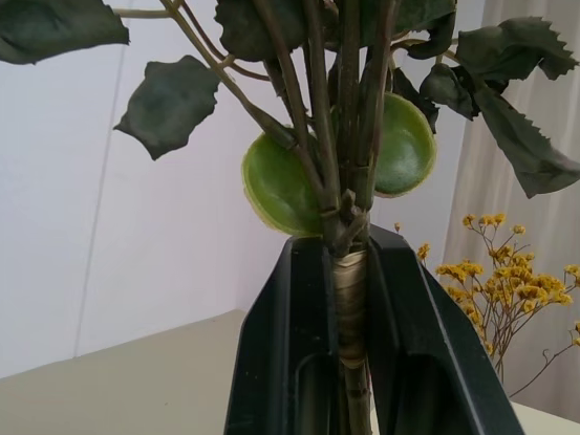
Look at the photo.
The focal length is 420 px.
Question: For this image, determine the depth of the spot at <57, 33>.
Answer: I'd say 0.083 meters.

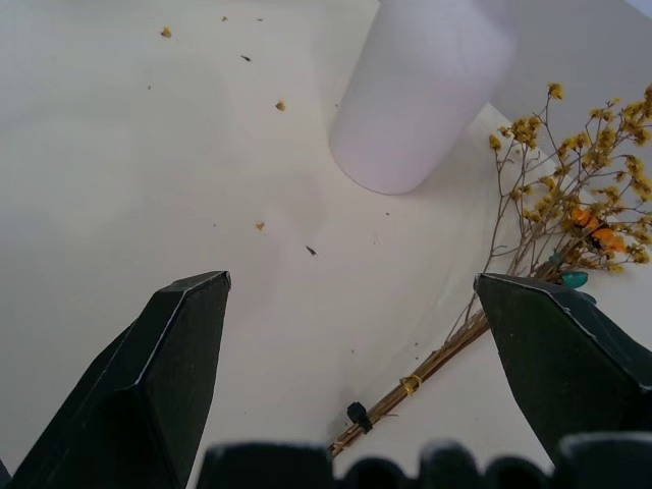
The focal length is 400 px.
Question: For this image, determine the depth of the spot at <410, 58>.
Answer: I'd say 0.201 meters.

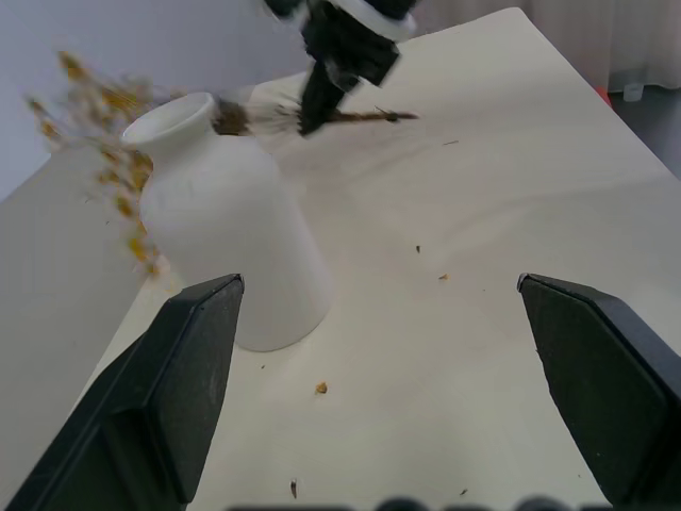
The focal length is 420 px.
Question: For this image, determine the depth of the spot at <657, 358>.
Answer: I'd say 0.063 meters.

